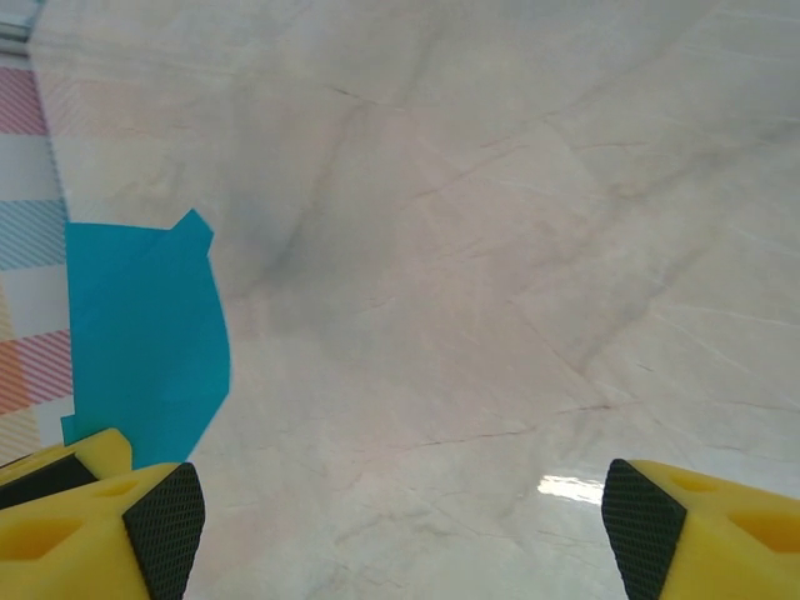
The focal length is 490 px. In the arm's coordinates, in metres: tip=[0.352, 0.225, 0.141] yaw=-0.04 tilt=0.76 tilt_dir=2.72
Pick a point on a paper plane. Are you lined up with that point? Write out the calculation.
Paper plane: at (144, 338)
Going straight down, the gripper lands at: (624, 342)
Error right in the picture ≈ -0.216 m
Error up in the picture ≈ -0.017 m
Picture right, in the arm's axes = (cos(yaw), sin(yaw)) = (cos(-0.04), sin(-0.04)) = (0.999, -0.040)
Picture up, in the arm's axes = (-sin(yaw), cos(yaw)) = (0.040, 0.999)
Move = error right * picture right + error up * picture up = -0.216 * (0.999, -0.040) + (-0.017) * (0.040, 0.999) = (-0.216, -0.008) m
Goal = tip + move = (0.352, 0.225) + (-0.216, -0.008) = (0.136, 0.217) m
Length of the move = sqrt((-0.216)^2 + (-0.008)^2) = 0.216 m
Lined up (within 0.02 m)? 0.216 >= 0.02, so no
